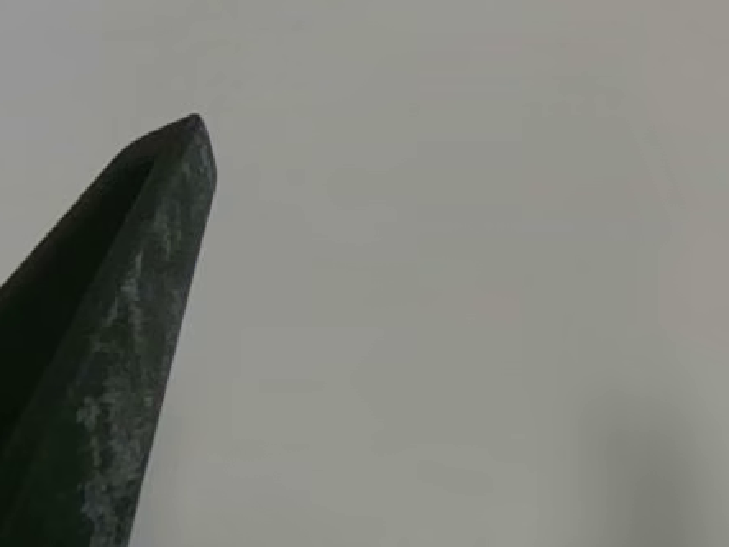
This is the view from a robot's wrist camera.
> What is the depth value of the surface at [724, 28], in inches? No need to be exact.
Roughly 11 inches from the viewpoint.
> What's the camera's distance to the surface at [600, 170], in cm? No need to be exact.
That's 25 centimeters.
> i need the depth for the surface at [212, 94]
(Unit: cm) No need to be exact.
Depth: 31 centimeters.
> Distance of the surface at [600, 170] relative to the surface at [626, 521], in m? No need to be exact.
Roughly 0.09 meters in a straight line.
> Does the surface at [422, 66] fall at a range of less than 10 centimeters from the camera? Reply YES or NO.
NO
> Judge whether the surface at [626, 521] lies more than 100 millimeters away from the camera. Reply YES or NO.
YES
